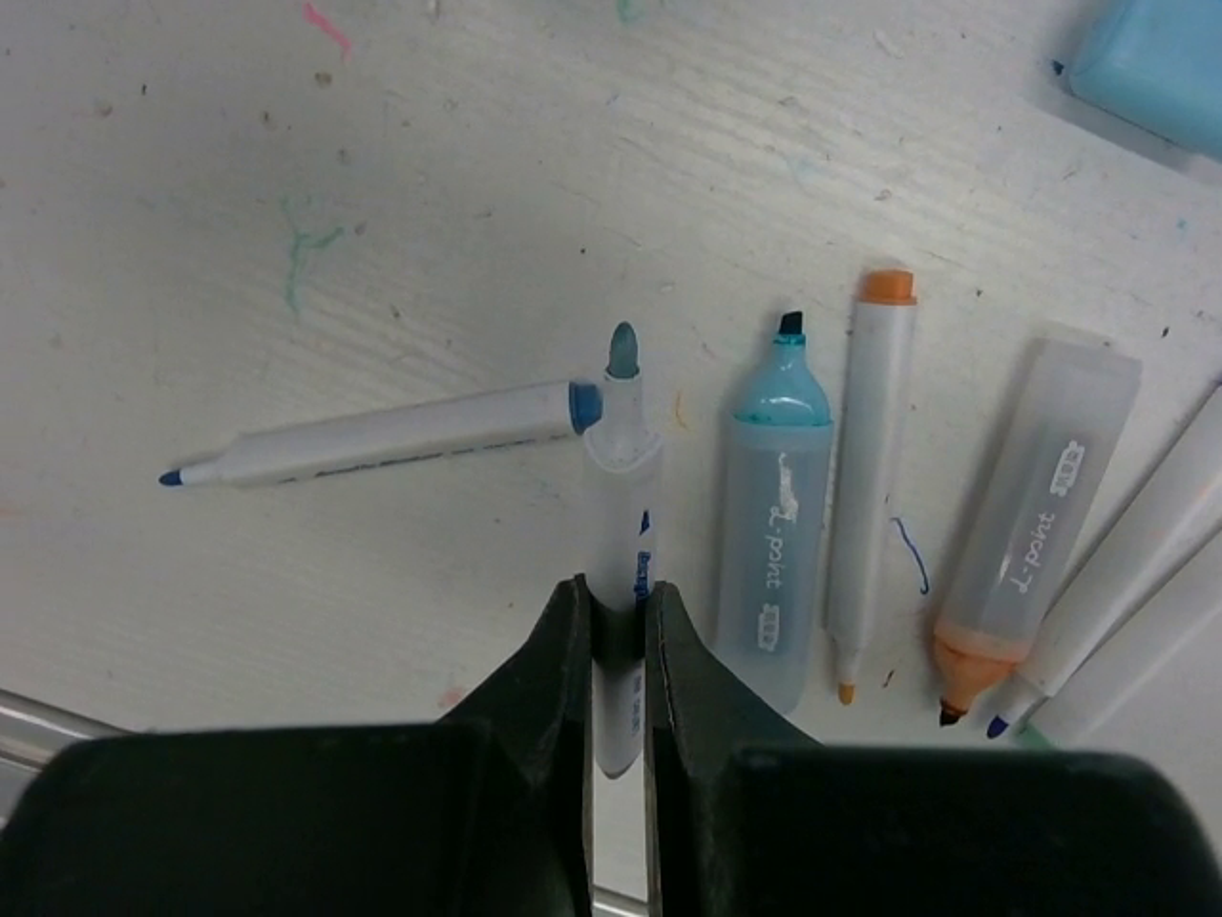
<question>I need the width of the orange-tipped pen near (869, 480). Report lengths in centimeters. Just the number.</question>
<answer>1.4</answer>
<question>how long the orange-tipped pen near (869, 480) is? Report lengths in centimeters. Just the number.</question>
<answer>11.1</answer>
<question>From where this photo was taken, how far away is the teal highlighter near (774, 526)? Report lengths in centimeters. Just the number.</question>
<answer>17.7</answer>
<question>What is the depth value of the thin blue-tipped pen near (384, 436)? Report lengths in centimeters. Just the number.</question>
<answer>18.7</answer>
